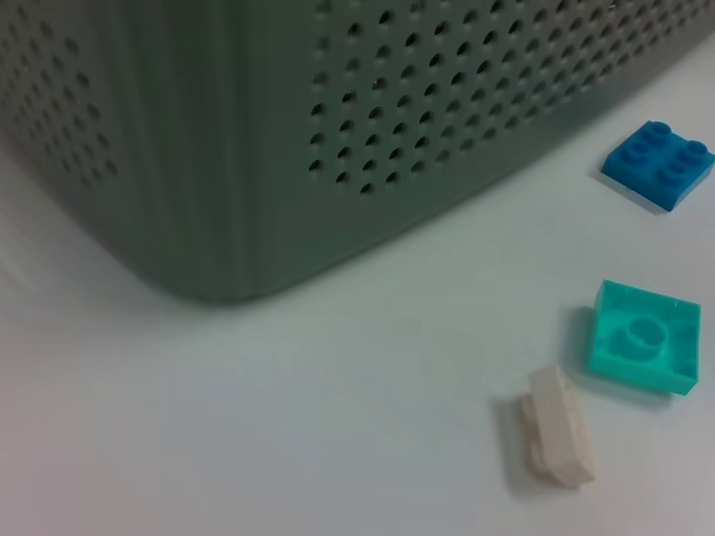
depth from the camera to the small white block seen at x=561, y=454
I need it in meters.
0.22
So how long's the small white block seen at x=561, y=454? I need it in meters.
0.03
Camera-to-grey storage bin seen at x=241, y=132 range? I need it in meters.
0.19
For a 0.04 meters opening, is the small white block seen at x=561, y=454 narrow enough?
Yes
